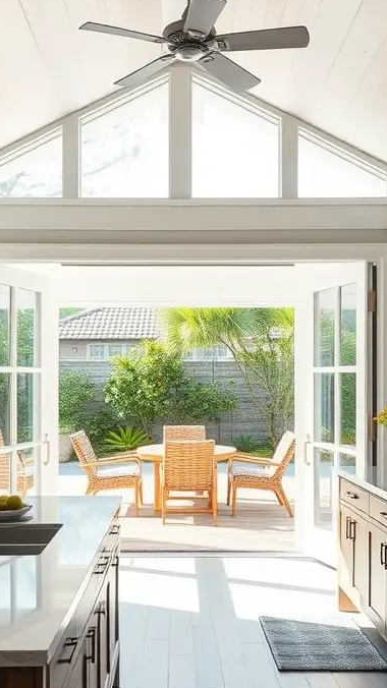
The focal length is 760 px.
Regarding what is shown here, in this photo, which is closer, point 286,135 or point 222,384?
point 286,135

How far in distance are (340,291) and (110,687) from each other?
10.3 ft

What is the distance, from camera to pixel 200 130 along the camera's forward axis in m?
4.91

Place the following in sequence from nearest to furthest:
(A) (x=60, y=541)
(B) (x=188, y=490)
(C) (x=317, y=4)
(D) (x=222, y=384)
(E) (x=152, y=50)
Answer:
(A) (x=60, y=541) → (C) (x=317, y=4) → (E) (x=152, y=50) → (B) (x=188, y=490) → (D) (x=222, y=384)

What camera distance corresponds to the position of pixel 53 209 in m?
4.81

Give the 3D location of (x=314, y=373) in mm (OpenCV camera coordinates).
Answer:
(870, 212, 5505)

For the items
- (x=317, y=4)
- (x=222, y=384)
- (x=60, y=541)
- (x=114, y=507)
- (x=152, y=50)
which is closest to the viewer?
(x=60, y=541)

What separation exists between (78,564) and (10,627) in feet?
1.75

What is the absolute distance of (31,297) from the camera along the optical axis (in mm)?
5327

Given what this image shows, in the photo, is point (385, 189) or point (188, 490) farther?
point (188, 490)

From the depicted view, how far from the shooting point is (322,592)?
4.69 meters

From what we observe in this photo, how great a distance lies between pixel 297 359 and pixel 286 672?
272cm

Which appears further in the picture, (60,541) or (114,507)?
(114,507)

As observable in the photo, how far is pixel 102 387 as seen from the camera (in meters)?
11.8

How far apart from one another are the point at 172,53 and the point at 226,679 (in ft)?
8.90

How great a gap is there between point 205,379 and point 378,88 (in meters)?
7.77

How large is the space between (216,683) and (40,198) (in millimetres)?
3041

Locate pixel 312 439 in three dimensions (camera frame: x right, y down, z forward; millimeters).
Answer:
(855, 688, 5470)

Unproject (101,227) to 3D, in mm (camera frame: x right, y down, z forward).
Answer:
(-578, -726, 4820)

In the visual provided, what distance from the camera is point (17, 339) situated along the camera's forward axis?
16.8 ft

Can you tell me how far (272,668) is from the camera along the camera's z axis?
3.43m

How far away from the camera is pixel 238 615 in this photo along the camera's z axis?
4.22m

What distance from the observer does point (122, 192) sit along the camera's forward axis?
485cm
